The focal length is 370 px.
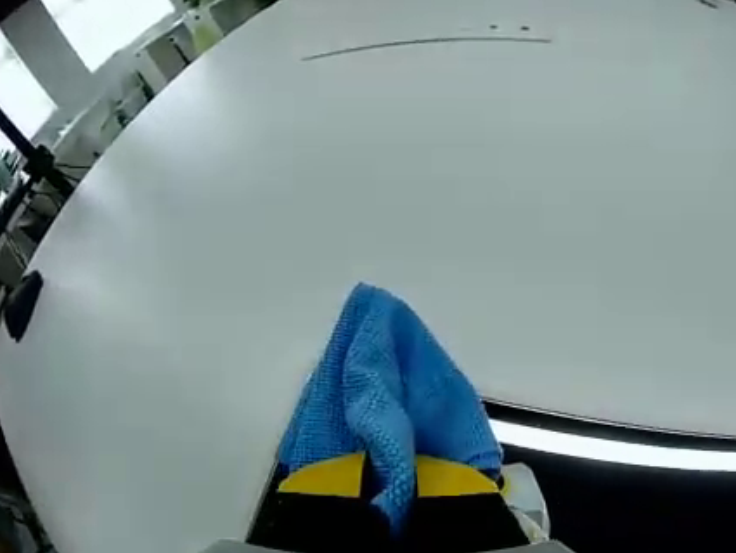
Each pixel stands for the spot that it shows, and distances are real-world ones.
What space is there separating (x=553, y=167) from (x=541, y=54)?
0.538 feet

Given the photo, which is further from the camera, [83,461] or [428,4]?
[428,4]

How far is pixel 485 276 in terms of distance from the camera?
16.1 centimetres

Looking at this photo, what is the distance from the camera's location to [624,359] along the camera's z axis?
0.12 meters

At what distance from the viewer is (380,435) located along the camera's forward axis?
3.53 inches

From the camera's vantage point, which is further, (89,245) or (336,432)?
(89,245)

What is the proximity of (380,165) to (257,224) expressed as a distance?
0.09 meters

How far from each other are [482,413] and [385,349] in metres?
0.04

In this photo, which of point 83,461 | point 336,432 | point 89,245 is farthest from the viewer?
point 89,245

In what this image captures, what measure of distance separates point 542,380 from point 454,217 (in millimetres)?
94

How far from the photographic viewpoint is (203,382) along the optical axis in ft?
0.58

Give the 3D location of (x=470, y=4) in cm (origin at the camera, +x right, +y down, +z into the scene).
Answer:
(13.6, -36.8, 37.7)

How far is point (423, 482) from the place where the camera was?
82 mm

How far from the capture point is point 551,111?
0.21m

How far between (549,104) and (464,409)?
0.722 ft

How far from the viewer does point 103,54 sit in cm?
281.5

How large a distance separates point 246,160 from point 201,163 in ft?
0.23

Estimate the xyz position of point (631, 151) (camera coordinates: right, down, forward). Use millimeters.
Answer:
(161, -79, 172)

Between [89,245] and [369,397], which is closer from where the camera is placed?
[369,397]

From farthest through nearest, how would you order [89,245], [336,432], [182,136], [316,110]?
[182,136], [89,245], [316,110], [336,432]

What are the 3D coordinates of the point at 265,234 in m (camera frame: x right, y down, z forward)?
(-0.065, -0.027, 0.225)

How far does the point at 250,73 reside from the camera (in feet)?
1.45

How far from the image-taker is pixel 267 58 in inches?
18.35
